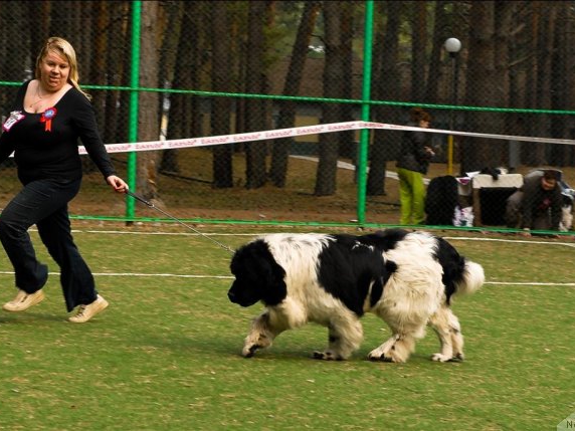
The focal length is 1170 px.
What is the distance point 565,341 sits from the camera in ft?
26.5

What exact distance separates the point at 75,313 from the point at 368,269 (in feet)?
7.63

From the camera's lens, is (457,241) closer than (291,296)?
No

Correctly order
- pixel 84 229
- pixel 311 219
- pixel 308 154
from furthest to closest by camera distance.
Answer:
1. pixel 308 154
2. pixel 311 219
3. pixel 84 229

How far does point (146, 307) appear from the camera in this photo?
874 cm

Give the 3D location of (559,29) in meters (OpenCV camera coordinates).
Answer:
(7.15, -4.89, 30.65)

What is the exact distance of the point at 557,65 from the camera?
30413 millimetres

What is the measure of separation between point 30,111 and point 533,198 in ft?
28.8

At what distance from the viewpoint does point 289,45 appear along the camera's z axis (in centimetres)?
2244

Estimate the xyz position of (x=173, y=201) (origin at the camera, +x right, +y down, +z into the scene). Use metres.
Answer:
(-1.73, -0.21, 17.72)

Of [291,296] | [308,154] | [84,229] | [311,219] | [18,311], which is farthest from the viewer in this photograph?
[308,154]

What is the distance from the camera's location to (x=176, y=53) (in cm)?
2366

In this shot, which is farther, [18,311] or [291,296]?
[18,311]

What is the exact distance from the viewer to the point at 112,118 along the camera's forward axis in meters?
21.0

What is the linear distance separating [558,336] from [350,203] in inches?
340

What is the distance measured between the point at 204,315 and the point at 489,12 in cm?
1283

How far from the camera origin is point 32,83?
24.6 feet

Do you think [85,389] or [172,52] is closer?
[85,389]

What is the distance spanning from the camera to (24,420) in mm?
5352

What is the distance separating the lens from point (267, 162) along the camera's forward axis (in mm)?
21111

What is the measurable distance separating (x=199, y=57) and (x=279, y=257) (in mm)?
16797

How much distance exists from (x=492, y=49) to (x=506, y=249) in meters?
6.93

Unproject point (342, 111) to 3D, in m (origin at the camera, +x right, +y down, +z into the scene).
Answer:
(0.88, -1.68, 18.76)
